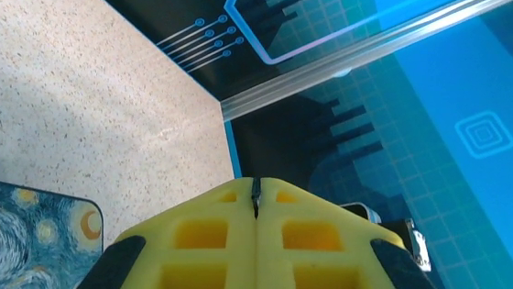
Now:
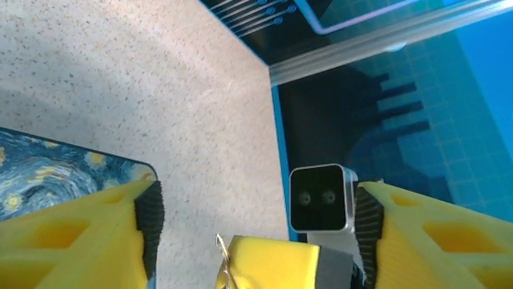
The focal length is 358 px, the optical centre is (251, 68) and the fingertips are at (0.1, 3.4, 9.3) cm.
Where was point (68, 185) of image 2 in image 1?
out of view
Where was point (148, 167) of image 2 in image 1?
[91, 204]
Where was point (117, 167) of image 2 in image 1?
[53, 205]
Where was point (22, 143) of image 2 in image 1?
out of view
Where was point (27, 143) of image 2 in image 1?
out of view
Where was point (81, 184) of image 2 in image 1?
[6, 227]
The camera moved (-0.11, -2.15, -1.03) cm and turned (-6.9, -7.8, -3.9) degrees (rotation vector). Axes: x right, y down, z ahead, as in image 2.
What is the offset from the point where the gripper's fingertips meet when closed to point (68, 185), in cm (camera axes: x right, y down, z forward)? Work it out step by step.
In image 1: out of view, so can't triangulate
Depth by eye ≈ 22.3 cm
Right of the camera ≈ -11.6 cm
Down from the camera ≈ 7.4 cm
Offset = (right, down, depth) − fingertips = (-11.6, 7.4, 22.3) − (0.1, 3.4, 9.3) = (-11.7, 4.0, 13.0) cm
Between the fingers? no
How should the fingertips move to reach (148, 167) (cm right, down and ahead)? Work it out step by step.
In image 1: (91, 204)
Lens distortion: small
Without the rotation = (91, 204) rotated by (6.9, 7.8, 3.9) degrees = (144, 143)
Disparity in y = 143 − 167 = -24 px
Pixels from centre = 143 − 68 = 75 px
Depth = (focal length × move down − pixels from centre × move ahead) ÷ disparity = (358 × (-2.15) − 75 × (-1.03)) ÷ (-24) = (-769.7 − (-77.25)) ÷ (-24) = -692.45 ÷ (-24) = 28.9 cm
Right of the camera = (x − centre x) × depth ÷ focal length = (148 − 251) × 28.9 ÷ 358 = -8.3 cm
Down from the camera = (y − centre y) × depth ÷ focal length = (167 − 68) × 28.9 ÷ 358 = 8.0 cm
Offset = (right, down, depth) − fingertips = (-8.3, 8.0, 28.9) − (0.1, 3.4, 9.3) = (-8.4, 4.6, 19.6) cm
Between the fingers? no
